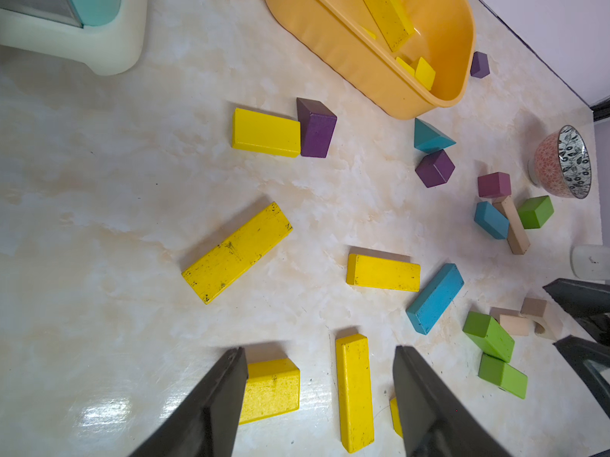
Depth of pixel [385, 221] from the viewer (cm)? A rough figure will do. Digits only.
29
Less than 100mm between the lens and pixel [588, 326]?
Nope.
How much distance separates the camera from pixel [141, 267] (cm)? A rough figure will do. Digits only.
20
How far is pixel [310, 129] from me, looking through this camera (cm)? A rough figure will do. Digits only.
24
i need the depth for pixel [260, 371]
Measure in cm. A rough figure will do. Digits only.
21
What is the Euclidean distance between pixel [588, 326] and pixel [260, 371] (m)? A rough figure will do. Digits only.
0.27
